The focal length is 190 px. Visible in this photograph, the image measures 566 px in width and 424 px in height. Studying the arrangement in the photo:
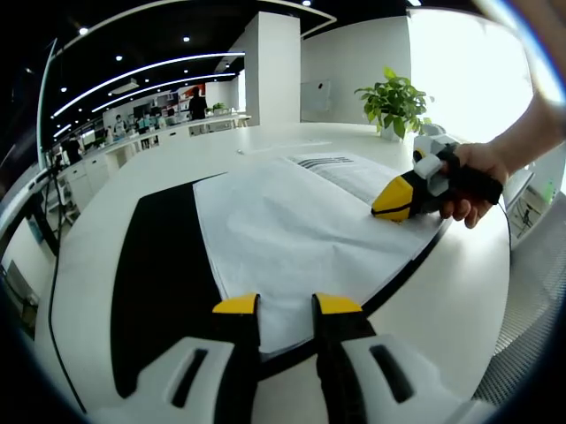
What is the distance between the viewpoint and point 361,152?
476 mm

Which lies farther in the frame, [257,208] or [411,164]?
[411,164]

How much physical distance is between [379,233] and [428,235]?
0.064 metres

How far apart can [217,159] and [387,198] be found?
38.9cm

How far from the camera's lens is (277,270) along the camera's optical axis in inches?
5.65

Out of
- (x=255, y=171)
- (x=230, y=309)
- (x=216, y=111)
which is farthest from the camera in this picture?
(x=216, y=111)

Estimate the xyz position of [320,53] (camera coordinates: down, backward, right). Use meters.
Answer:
(-3.044, -2.564, 0.678)

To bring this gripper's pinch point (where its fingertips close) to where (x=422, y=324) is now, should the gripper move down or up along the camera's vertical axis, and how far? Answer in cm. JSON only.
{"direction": "down", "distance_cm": 2.6}

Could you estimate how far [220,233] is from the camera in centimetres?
18.6

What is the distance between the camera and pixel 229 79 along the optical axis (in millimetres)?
5255

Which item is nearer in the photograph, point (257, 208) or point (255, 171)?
point (257, 208)

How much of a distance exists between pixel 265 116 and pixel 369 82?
1.694m

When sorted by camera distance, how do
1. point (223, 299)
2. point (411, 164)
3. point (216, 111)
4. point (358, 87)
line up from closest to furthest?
point (223, 299) → point (411, 164) → point (358, 87) → point (216, 111)

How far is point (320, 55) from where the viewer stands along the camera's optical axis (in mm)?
2582

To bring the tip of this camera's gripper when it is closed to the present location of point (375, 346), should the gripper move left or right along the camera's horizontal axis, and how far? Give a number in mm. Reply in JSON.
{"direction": "right", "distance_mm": 33}

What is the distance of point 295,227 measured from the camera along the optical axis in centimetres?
18.8

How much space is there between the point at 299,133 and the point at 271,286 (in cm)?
68.8

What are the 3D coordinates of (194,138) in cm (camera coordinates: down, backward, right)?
(-36.6, -79.5, -45.2)

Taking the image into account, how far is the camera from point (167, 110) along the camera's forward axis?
354.3cm

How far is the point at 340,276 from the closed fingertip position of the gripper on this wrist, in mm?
44

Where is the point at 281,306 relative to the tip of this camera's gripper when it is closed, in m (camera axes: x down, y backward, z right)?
(0.006, 0.000, -0.006)

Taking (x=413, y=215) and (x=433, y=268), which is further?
(x=413, y=215)

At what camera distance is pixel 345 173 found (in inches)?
11.74

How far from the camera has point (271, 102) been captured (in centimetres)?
250.7

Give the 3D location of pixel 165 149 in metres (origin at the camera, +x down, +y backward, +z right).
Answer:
(-0.259, -0.631, -0.498)

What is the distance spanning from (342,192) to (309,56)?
408.5 cm

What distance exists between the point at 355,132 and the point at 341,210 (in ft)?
2.606
